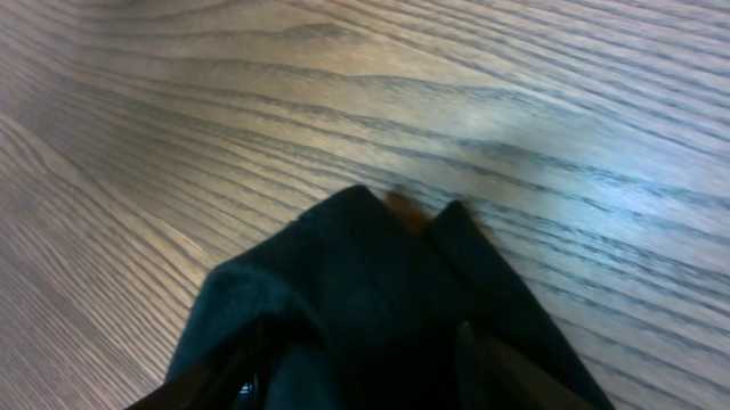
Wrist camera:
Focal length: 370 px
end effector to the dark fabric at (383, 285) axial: 0.016 m
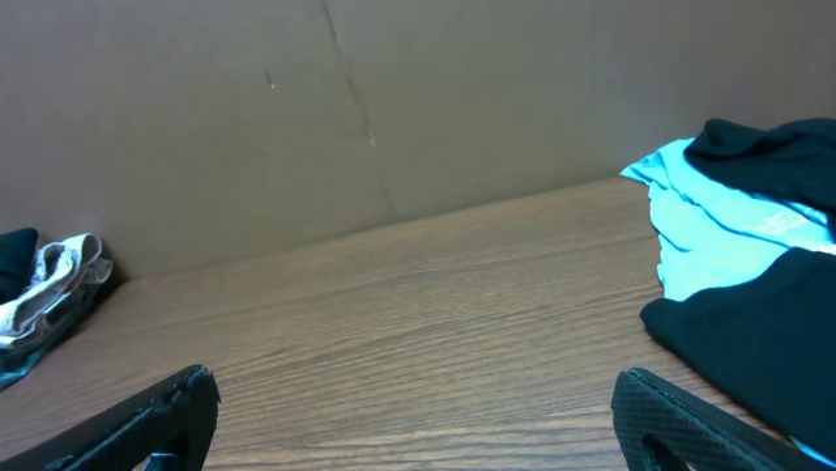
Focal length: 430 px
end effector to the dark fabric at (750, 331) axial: 0.166 m
